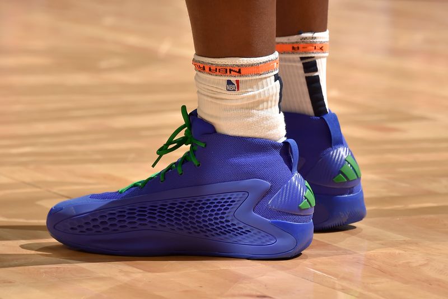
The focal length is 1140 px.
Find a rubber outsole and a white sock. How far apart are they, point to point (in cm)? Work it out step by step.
Rubber outsole: at (175, 233), depth ≈ 139.5 cm
White sock: at (241, 96), depth ≈ 135.7 cm
Gap across the image ≈ 18.5 cm
Depth gap = 139.5 - 135.7 = 3.8 cm
Total distance = √(gap across the image² + depth gap²) = √(18.5² + 3.8²) = 18.9 cm
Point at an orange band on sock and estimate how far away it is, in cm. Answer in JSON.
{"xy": [236, 69], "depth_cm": 134.6}
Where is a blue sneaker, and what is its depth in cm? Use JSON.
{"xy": [199, 202], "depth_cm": 138.6}
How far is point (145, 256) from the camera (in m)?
1.400
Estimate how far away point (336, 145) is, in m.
1.494
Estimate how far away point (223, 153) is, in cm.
137.6
